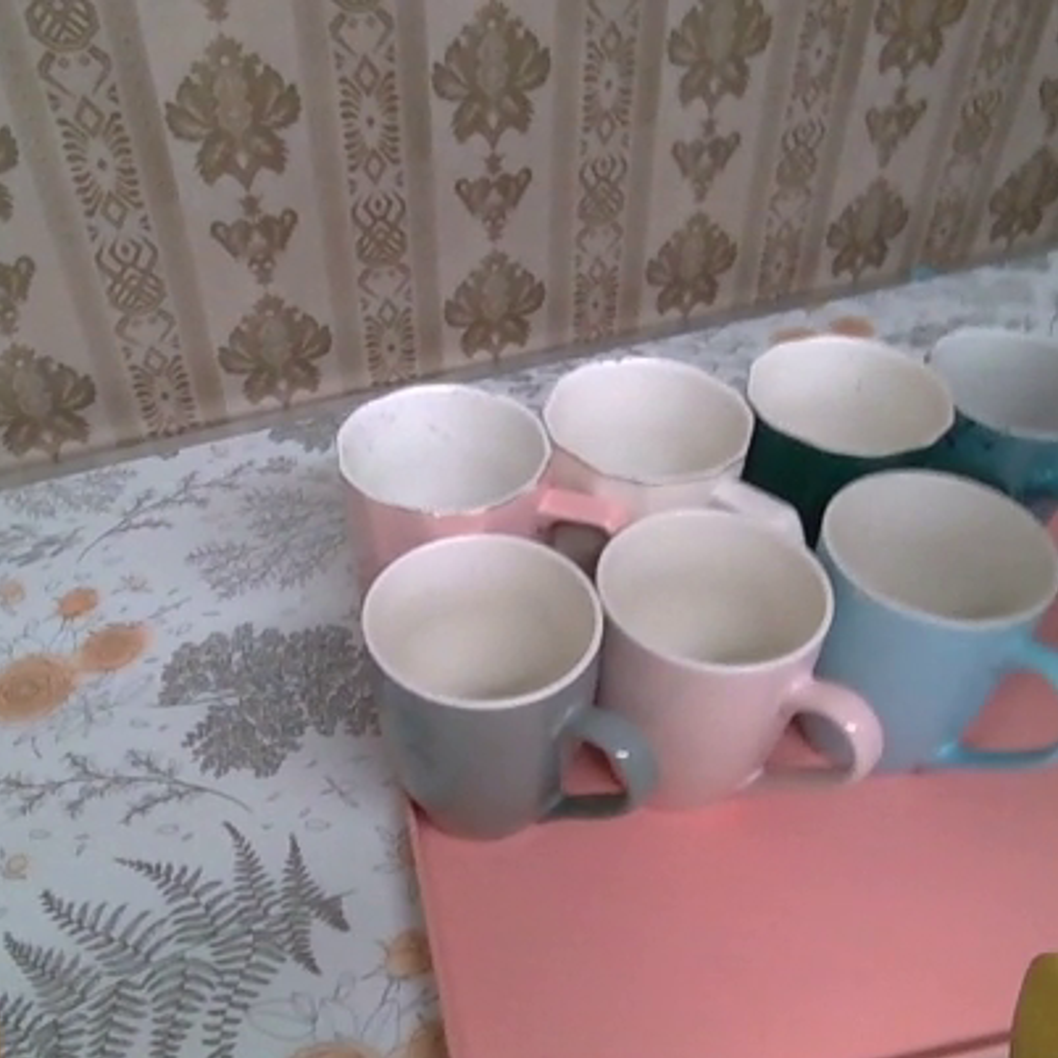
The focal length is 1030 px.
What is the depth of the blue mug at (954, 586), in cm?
39.5
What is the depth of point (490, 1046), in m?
0.35
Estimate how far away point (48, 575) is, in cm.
51.6
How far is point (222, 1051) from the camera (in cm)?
35.0
